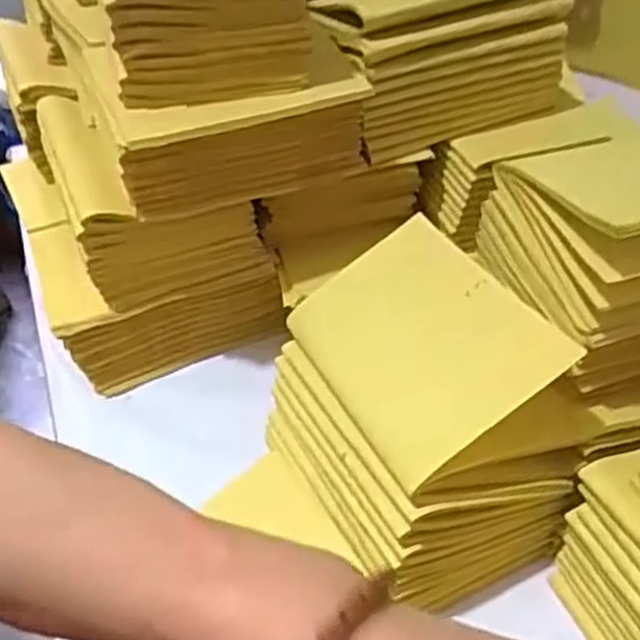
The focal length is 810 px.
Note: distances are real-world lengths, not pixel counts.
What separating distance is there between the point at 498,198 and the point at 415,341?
0.325 feet

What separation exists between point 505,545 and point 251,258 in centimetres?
27.0

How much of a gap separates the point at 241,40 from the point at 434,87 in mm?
147

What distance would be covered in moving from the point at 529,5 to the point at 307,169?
0.191 metres

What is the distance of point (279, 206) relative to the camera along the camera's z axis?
584mm

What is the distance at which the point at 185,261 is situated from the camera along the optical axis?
1.885 ft

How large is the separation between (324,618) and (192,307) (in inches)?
15.76

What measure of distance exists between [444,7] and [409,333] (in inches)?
8.79

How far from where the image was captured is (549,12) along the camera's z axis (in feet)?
1.835

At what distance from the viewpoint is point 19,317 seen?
2.152 metres

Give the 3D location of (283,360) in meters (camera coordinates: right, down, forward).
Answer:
(-0.024, 0.026, 0.528)

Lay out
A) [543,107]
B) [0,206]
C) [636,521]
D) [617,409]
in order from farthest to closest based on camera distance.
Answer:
[0,206] → [543,107] → [617,409] → [636,521]

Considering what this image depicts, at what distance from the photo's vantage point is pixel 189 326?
611mm

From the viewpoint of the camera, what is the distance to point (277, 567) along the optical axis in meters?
0.245

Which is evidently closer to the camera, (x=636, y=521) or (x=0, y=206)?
(x=636, y=521)

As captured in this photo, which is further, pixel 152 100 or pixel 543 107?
pixel 543 107

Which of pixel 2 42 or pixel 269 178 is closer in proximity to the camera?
pixel 269 178

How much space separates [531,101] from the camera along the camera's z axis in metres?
0.602

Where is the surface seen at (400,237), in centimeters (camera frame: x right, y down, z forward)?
(5.1, -5.2, 51.0)

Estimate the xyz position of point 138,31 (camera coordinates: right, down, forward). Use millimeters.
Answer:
(-103, -163, 463)

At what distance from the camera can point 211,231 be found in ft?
1.853

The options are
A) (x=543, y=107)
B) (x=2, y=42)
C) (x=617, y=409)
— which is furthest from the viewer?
(x=2, y=42)

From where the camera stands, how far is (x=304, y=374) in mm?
509
